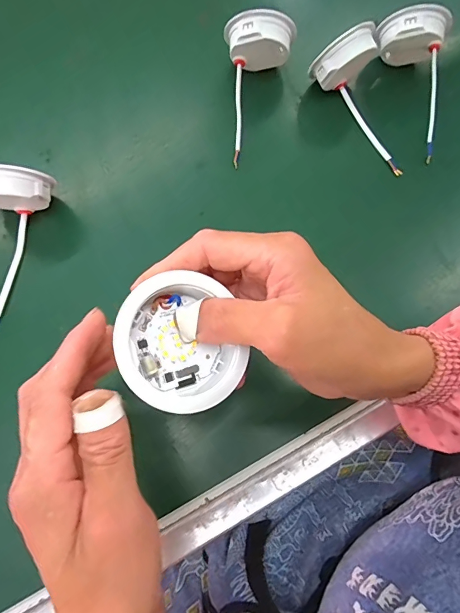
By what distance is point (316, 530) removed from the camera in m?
0.347

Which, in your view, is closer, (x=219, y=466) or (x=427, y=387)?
(x=427, y=387)

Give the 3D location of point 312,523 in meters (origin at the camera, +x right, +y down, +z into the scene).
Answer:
(0.072, 0.189, 0.353)

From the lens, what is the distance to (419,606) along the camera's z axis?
20.8 cm

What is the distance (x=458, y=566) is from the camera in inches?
8.66

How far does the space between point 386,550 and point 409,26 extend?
0.467 m

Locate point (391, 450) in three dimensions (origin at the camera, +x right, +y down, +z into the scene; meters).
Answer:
(0.155, 0.138, 0.388)

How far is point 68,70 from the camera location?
0.476 m

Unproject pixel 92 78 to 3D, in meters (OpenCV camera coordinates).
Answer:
(-0.156, -0.259, 0.461)

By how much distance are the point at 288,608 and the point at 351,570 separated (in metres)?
0.092

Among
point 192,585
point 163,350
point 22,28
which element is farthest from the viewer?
point 22,28

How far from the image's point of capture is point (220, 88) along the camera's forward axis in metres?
0.429

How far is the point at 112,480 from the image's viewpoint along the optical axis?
18.3 cm

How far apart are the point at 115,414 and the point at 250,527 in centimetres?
25.9

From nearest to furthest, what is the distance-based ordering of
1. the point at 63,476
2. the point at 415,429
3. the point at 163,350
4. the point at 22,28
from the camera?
the point at 63,476
the point at 163,350
the point at 415,429
the point at 22,28

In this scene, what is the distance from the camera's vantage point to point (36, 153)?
40.6cm

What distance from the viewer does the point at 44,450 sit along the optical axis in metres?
0.182

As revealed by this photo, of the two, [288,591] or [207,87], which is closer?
[288,591]

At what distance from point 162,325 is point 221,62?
0.342 m

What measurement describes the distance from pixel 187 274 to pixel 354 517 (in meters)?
0.266

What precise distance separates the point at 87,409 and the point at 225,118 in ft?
1.120

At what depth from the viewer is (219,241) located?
213 millimetres
